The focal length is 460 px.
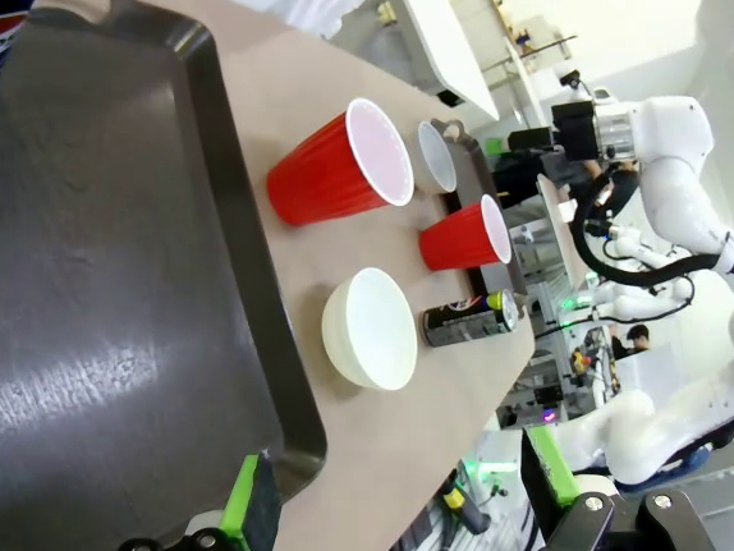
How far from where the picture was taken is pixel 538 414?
187.4 centimetres

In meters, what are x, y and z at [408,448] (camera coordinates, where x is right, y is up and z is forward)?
(0.045, -0.188, 0.480)

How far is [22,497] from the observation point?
17.2 centimetres

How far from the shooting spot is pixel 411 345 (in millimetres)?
446

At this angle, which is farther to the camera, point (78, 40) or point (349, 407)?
point (349, 407)

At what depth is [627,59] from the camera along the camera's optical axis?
3.17 metres

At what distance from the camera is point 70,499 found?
196 millimetres

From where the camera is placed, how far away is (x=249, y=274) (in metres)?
0.35

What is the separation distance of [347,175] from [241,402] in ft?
0.62

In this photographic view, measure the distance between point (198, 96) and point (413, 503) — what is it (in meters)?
0.45

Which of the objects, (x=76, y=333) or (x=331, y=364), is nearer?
(x=76, y=333)

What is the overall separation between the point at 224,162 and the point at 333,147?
0.09 m

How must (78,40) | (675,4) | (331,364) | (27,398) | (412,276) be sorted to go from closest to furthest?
(27,398) < (78,40) < (331,364) < (412,276) < (675,4)

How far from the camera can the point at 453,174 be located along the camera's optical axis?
71.6 cm

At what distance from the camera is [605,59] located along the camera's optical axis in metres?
3.22

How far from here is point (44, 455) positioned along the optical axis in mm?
191

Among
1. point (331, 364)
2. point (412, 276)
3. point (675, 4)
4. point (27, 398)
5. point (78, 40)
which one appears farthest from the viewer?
point (675, 4)

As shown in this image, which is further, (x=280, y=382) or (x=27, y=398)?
(x=280, y=382)

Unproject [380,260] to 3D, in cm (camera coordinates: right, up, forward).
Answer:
(1.5, 1.8, 53.5)

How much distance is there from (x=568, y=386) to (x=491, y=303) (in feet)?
4.86

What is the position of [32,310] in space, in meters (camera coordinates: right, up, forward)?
(-0.183, -0.019, 0.208)

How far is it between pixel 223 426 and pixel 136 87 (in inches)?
10.24

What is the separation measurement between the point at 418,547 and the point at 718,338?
10.918 ft
